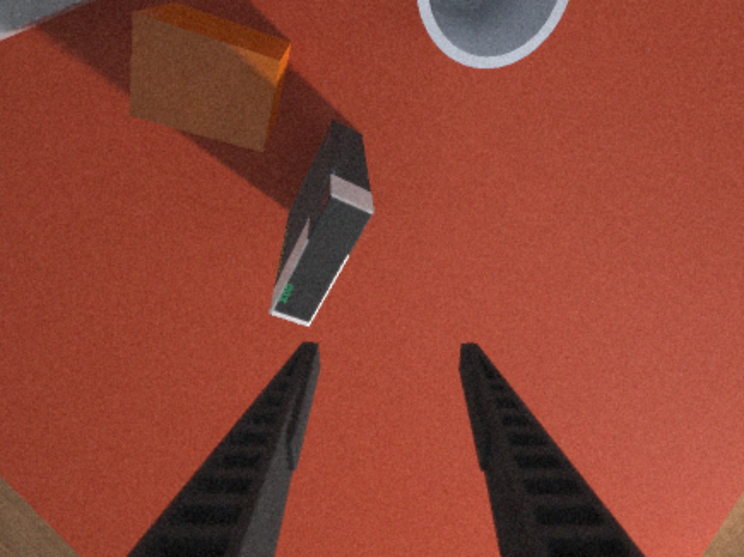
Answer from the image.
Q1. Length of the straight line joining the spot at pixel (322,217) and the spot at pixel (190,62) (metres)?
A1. 0.076

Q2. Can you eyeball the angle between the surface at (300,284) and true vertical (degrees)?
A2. 90

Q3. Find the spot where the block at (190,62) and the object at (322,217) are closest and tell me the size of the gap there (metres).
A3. 0.025

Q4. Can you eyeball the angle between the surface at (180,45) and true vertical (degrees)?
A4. 90

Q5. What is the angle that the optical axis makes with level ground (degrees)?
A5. 55

